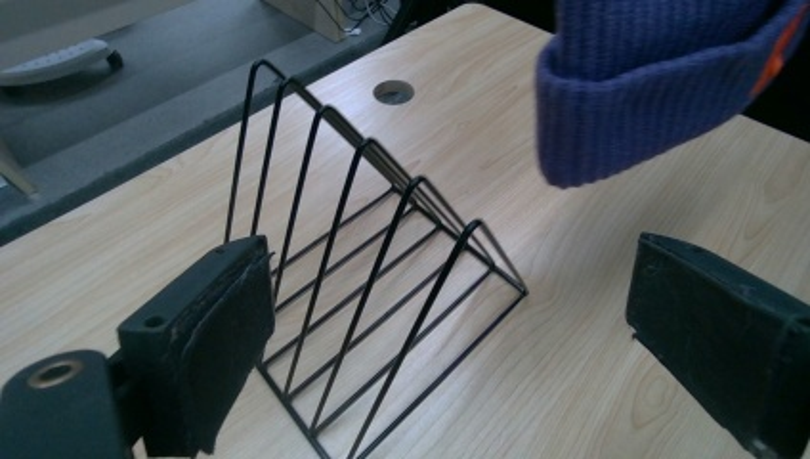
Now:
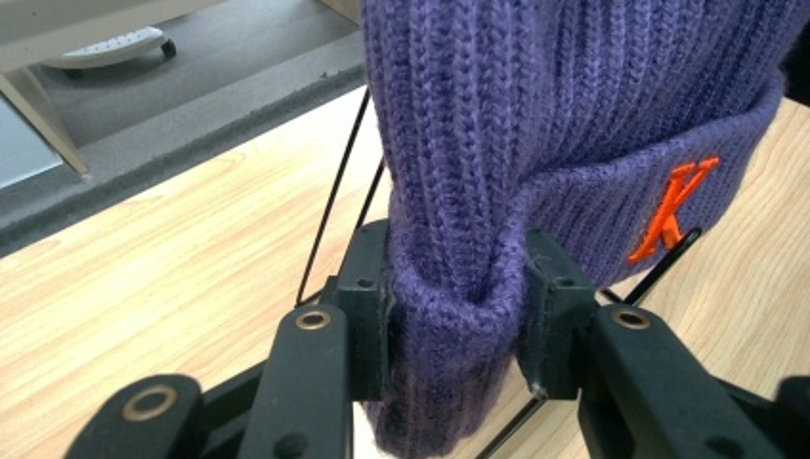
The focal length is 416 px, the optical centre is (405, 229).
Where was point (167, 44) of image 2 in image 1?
[112, 56]
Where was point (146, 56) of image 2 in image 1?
[90, 69]
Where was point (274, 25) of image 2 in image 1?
[224, 32]
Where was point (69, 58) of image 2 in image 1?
[8, 75]
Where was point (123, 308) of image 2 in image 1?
[48, 326]
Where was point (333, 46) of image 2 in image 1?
[285, 51]
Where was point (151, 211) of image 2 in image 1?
[78, 230]
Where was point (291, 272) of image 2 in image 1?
hidden
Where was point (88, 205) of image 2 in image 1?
[38, 226]
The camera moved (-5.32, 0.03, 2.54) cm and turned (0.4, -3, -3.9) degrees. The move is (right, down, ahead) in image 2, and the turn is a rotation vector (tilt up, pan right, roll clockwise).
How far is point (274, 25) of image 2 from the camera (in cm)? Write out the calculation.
In image 1: (224, 32)
Lens distortion: small
Without the rotation = (224, 32) rotated by (-0.4, 3, 3.9) degrees = (263, 29)
Parallax in x = 263 - 274 = -11 px
Pixels from centre = 263 - 405 = -142 px
Depth = (focal length × move right - pixels from centre × move ahead) / parallax = (416 × (-5.32) - (-142) × 2.54) / (-11) = (-2213.12 - (-360.68)) / (-11) = -1852.44 / (-11) = 168.4 cm
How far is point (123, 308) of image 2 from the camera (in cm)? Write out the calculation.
In image 1: (48, 326)
Lens distortion: small
Without the rotation = (48, 326) rotated by (-0.4, 3, 3.9) degrees = (78, 302)
Parallax in x = 78 - 123 = -45 px
Pixels from centre = 78 - 405 = -327 px
Depth = (focal length × move right - pixels from centre × move ahead) / parallax = (416 × (-5.32) - (-327) × 2.54) / (-45) = (-2213.12 - (-830.58)) / (-45) = -1382.54 / (-45) = 30.7 cm
